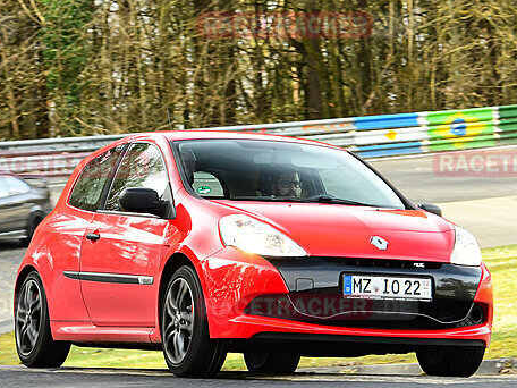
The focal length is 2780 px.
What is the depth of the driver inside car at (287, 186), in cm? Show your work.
Edge pixels: (272, 185), (301, 184)
Real span ≈ 19.0 cm
Span in pixels = √((301 - 272)² + (185 - 184)²) = 29 px
Depth = focal length · real span / span in pixels = 2780 · 19.0 / 29 = 1821.4 cm
